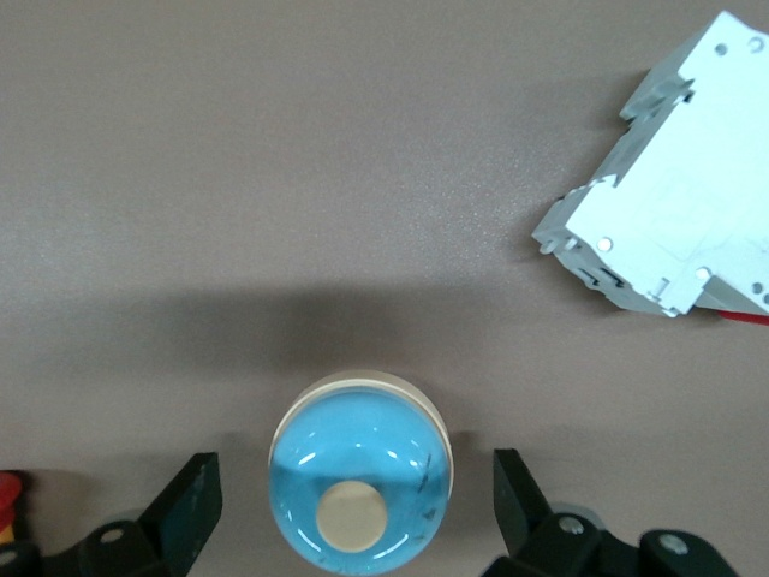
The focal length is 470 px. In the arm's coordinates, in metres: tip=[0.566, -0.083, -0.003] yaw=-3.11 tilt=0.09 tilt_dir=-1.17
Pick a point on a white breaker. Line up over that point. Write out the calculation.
White breaker: at (666, 231)
Going straight down, the gripper lands at: (356, 459)
Offset right in the image: about 0.090 m
Offset up in the image: about 0.077 m
Image right, in the arm's axes = (cos(yaw), sin(yaw)) = (cos(-3.11), sin(-3.11)) = (-1.000, -0.032)
Image up, in the arm's axes = (-sin(yaw), cos(yaw)) = (0.032, -1.000)
Move = offset right * image right + offset up * image up = 0.090 * (-1.000, -0.032) + 0.077 * (0.032, -1.000) = (-0.088, -0.080) m
Goal = tip + move = (0.566, -0.083) + (-0.088, -0.080) = (0.478, -0.163) m
Length of the move = sqrt((-0.088)^2 + (-0.080)^2) = 0.119 m
Lined up before the move (within 0.02 m)? 0.119 >= 0.02, so no
